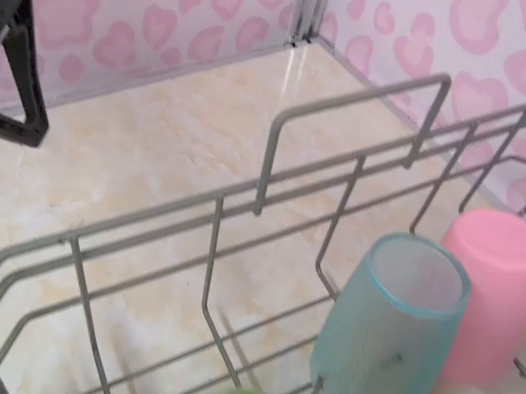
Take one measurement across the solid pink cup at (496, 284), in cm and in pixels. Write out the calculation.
Physical size ~ 11.4 cm
Edges: (496, 209), (496, 380)
Size in pixels = 380 - 209 = 171 px
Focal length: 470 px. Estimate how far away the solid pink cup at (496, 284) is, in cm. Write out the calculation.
Distance from the camera = focal length * physical size / size in pixels = 470 * 11.4 / 171 = 31.3 cm
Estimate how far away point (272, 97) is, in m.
0.611
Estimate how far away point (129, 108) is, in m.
0.563
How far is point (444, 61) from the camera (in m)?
0.578
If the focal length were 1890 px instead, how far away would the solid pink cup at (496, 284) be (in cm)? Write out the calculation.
Distance from the camera = focal length * physical size / size in pixels = 1890 * 11.4 / 171 = 126.0 cm
